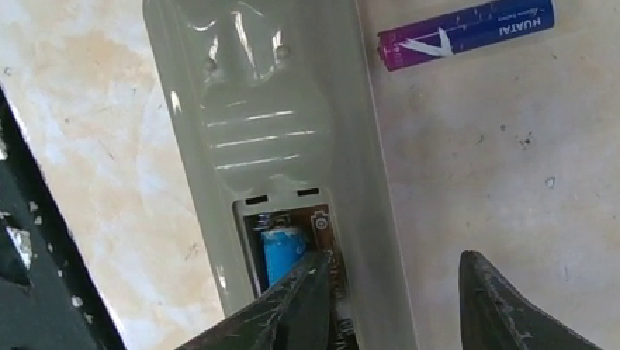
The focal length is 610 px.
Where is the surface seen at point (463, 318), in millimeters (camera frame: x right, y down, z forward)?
(34, 32, 132)

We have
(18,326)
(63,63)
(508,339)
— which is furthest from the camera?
(18,326)

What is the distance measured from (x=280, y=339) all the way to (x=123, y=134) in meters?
0.10

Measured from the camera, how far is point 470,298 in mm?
119

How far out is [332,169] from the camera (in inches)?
5.77

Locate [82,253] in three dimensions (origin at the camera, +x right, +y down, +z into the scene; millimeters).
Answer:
(-64, 23, 186)

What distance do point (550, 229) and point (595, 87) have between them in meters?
0.04

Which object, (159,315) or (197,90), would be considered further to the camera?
(159,315)

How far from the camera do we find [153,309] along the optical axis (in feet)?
0.61

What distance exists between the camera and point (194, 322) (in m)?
0.19

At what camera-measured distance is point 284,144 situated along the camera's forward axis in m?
0.14

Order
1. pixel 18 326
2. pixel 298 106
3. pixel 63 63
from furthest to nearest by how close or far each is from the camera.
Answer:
pixel 18 326 > pixel 63 63 > pixel 298 106

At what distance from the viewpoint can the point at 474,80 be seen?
0.15 meters

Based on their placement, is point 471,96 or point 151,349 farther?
point 151,349

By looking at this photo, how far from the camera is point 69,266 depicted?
188 millimetres

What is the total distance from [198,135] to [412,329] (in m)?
0.07

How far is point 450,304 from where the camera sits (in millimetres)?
172

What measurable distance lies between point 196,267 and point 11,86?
6.8 centimetres

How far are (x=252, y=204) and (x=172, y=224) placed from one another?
3.8 cm

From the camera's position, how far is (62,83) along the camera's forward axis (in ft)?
0.57

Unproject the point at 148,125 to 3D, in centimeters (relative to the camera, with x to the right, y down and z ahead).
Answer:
(-4.2, -1.3, 17.3)

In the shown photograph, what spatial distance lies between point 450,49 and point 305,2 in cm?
3.6

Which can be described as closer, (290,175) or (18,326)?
(290,175)
